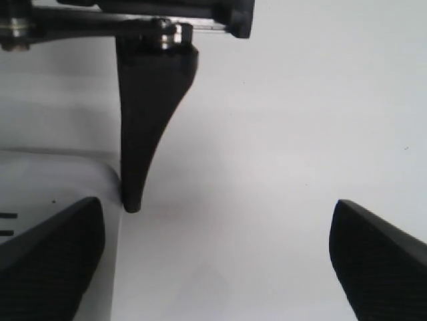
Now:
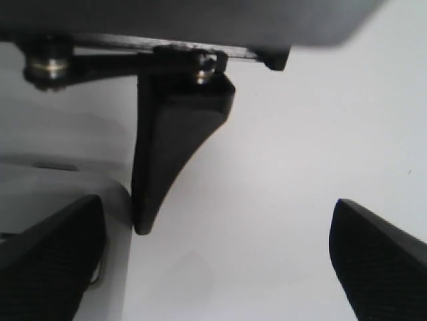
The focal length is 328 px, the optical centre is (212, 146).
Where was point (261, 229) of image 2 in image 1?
[243, 226]
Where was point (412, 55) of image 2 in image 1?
[385, 58]
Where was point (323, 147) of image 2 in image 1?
[301, 147]
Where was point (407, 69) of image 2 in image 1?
[381, 70]
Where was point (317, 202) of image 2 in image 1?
[298, 199]
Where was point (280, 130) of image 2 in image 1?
[257, 133]
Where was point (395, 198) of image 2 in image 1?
[378, 192]
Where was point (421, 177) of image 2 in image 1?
[404, 170]
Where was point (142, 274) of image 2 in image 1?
[128, 272]
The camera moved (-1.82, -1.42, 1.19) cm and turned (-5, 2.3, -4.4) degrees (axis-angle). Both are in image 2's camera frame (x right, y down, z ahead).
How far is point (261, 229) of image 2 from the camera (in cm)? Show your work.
Match in image 1: (243, 226)
Lens distortion: small
Corrected for the turn = (243, 226) rotated by (5, -2.3, 4.4) degrees = (224, 198)
Disparity in x = 224 − 261 = -37 px
Pixels from centre = 224 − 212 = 12 px
Depth = (focal length × move right − pixels from centre × move ahead) / disparity = (328 × (-1.82) − 12 × 1.19) / (-37) = (-596.96 − 14.28) / (-37) = -611.24 / (-37) = 16.5 cm
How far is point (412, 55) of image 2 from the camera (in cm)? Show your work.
Match in image 1: (385, 58)
Lens distortion: small
Corrected for the turn = (385, 58) rotated by (5, -2.3, 4.4) degrees = (380, 42)
Disparity in x = 380 − 412 = -32 px
Pixels from centre = 380 − 212 = 168 px
Depth = (focal length × move right − pixels from centre × move ahead) / disparity = (328 × (-1.82) − 168 × 1.19) / (-32) = (-596.96 − 199.92) / (-32) = -796.88 / (-32) = 24.9 cm
